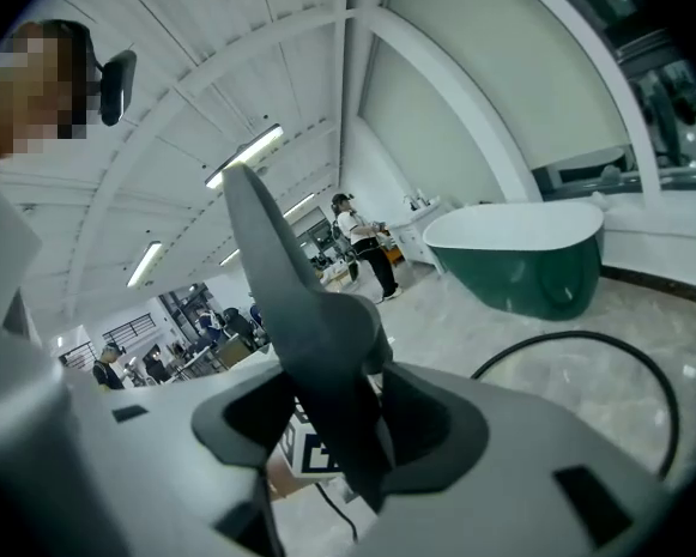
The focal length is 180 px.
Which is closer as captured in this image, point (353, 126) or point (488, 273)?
point (488, 273)

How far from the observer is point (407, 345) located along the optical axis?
4.693ft

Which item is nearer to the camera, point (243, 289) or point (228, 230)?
point (228, 230)

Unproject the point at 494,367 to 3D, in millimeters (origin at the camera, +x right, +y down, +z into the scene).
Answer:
(810, 495, 798)

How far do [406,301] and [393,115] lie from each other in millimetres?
2305

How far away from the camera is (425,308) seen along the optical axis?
1711mm

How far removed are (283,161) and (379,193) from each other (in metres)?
1.905

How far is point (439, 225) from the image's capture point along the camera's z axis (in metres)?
1.517

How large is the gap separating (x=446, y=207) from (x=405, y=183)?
92.4cm

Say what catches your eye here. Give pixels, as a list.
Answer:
- dark nozzle (302, 309)

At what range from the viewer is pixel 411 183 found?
8.132 feet

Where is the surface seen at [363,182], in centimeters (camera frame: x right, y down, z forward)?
(36.2, -214.4, 374.0)

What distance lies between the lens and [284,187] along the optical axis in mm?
3926

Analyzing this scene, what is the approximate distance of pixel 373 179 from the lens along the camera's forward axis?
321.0cm

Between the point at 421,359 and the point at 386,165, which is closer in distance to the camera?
the point at 421,359

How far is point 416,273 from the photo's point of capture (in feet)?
8.385

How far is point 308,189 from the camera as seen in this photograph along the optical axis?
436.0cm

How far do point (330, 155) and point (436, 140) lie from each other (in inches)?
119.70
